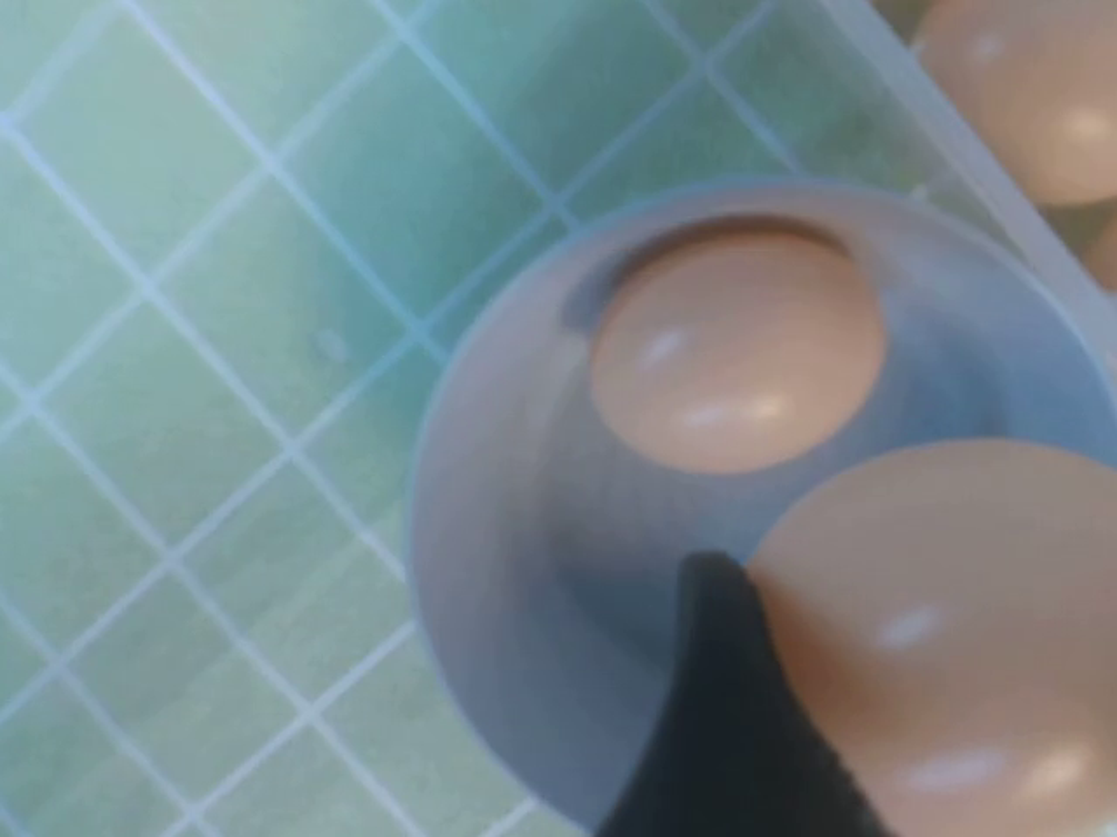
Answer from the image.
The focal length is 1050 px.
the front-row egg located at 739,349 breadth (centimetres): 4.9
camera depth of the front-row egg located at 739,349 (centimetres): 17.2
